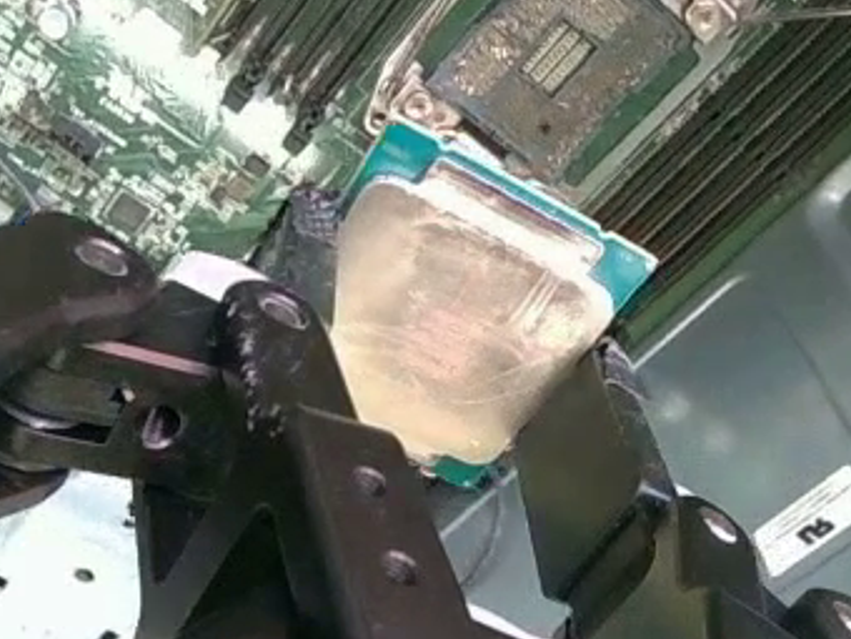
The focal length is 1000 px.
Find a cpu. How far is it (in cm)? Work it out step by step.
Pixel: (449, 299)
Endpoints: (337, 237), (561, 374)
Apparent span = √((561 - 337)² + (374 - 237)²) = 263 px
Physical span ≈ 3.9 cm
Depth = focal length · physical span / apparent span = 1000 · 3.9 / 263 = 14.8 cm
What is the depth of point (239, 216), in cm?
31.8
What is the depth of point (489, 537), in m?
0.36
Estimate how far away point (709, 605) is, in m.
0.10
